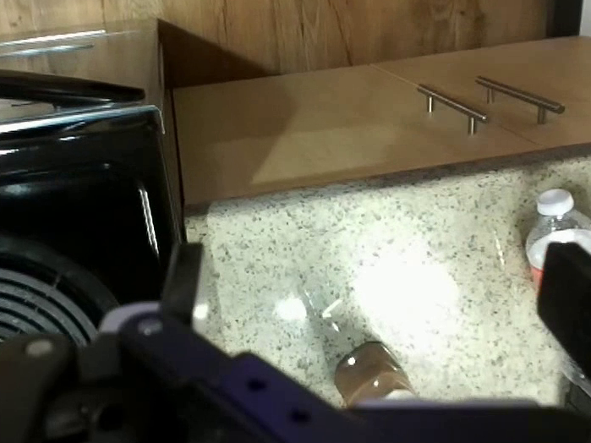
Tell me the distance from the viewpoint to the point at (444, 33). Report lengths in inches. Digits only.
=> 53.7
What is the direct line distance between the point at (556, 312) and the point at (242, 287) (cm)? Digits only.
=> 40.9
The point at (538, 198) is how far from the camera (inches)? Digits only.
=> 22.8
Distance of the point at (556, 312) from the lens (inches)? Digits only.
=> 6.3
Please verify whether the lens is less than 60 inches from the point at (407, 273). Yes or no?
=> yes
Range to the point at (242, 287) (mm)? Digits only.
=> 551
